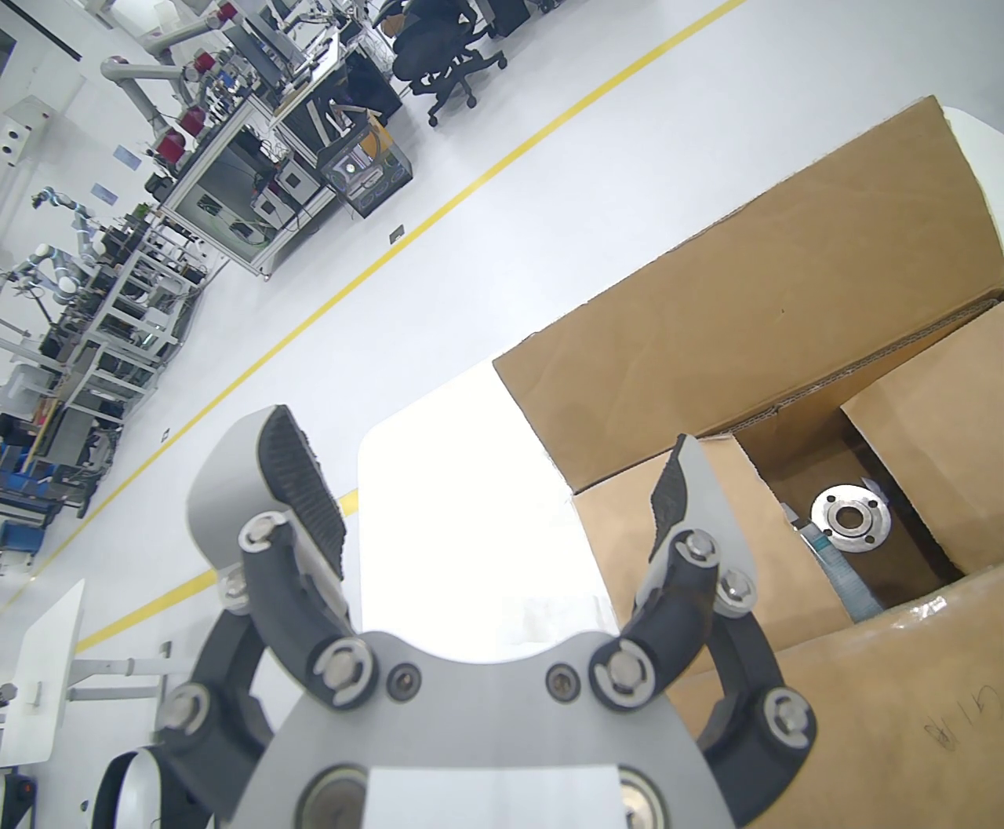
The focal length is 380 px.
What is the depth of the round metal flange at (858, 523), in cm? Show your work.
Physical size ≈ 5.8 cm
Endpoints: (828, 488), (877, 545)
Size in the image = √((877 − 828)² + (545 − 488)²) = 75 px
Distance from the camera = focal length × physical size / size in the image = 380 × 5.8 / 75 = 29.4 cm
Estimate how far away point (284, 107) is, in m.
2.140
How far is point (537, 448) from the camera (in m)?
0.507
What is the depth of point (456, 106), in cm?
254.2
